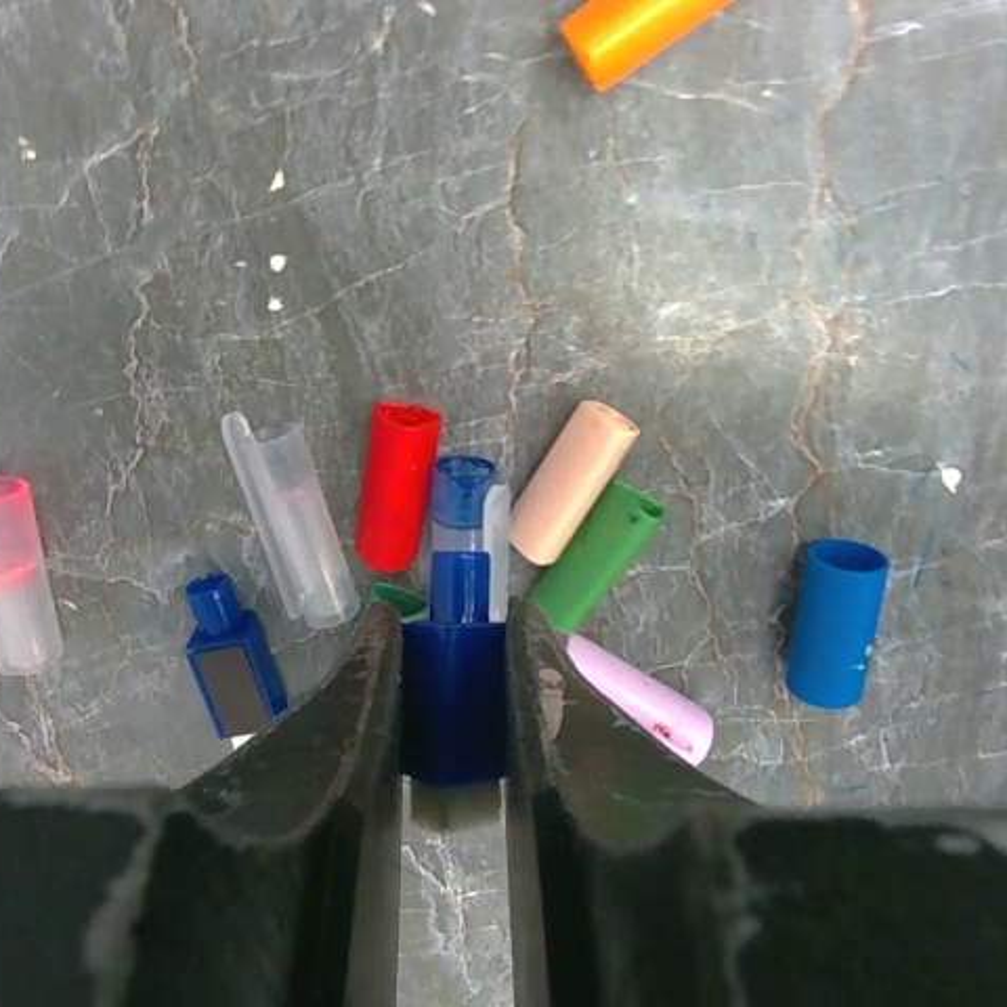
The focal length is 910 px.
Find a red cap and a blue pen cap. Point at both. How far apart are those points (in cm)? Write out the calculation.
Red cap: at (401, 424), depth ~ 16.3 cm
Blue pen cap: at (842, 565), depth ~ 17.4 cm
Offset across the image ~ 8.8 cm
Depth offset = 17.4 - 16.3 = 1.1 cm
Straight-line distance = sqrt(offset across the image**2 + depth offset**2) = sqrt(8.8**2 + 1.1**2) = 8.9 cm
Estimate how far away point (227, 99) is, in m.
0.15
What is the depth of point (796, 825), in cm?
3.5
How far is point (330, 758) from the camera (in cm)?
8.6
